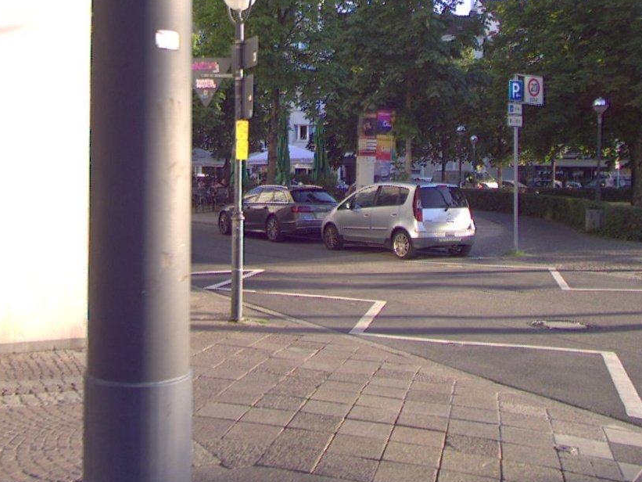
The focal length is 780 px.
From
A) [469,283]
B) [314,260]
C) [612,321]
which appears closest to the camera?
[612,321]

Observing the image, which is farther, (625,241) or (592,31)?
(592,31)

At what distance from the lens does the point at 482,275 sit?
13408 mm

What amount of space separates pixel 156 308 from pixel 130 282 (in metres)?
2.37

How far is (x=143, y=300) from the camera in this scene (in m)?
9.32

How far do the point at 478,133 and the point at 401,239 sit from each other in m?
34.9

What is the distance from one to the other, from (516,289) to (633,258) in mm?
5240

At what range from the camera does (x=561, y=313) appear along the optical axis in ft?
32.9

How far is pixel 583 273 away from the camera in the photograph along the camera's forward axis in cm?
1385

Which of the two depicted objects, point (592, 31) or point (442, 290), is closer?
point (442, 290)

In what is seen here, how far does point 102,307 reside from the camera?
869 cm

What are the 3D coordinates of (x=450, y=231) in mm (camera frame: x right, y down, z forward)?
(2542, -203, 16053)

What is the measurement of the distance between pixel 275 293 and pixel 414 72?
456 inches

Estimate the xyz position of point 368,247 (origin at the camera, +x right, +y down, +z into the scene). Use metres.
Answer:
(1.05, 0.14, 18.02)

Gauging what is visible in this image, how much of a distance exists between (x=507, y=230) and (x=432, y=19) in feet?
20.0

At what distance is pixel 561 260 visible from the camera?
15931 mm

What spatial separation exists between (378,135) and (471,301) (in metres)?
16.6

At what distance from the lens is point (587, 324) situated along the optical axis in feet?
30.3

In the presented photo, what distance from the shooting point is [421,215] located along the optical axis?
15.7 meters

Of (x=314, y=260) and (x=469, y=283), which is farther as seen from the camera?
(x=314, y=260)

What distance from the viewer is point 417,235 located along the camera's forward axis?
51.4 feet

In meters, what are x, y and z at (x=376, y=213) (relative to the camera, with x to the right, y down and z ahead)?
(1.12, -0.58, 16.61)

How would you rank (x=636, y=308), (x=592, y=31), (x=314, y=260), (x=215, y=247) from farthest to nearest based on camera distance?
1. (x=592, y=31)
2. (x=215, y=247)
3. (x=314, y=260)
4. (x=636, y=308)
